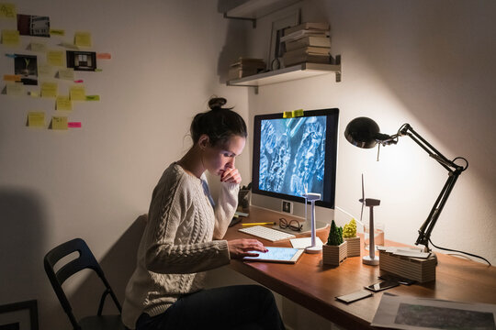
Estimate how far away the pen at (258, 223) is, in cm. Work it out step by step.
Edge pixels: (241, 225), (275, 223)
Physical span across the view ≈ 16.9 cm
Span in pixels = √((275 − 241)² + (225 − 223)²) = 34 px
Focal length ≈ 460 px
Distance from the camera = focal length × physical span / span in pixels = 460 × 16.9 / 34 = 228.6 cm
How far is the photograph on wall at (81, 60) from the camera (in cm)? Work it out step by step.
Edge pixels: (66, 60), (96, 61)
Physical span across the view ≈ 16.1 cm
Span in pixels = √((96 − 66)² + (61 − 60)²) = 30 px
Distance from the camera = focal length × physical span / span in pixels = 460 × 16.1 / 30 = 246.9 cm
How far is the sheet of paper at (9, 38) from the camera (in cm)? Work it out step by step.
Edge pixels: (0, 37), (19, 37)
Physical span across the view ≈ 9.7 cm
Span in pixels = 19 − 0 = 19 px
Distance from the camera = focal length × physical span / span in pixels = 460 × 9.7 / 19 = 234.8 cm
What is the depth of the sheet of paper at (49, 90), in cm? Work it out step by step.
Edge pixels: (40, 89), (57, 89)
Physical span across the view ≈ 9.0 cm
Span in pixels = 57 − 40 = 17 px
Distance from the camera = focal length × physical span / span in pixels = 460 × 9.0 / 17 = 243.5 cm
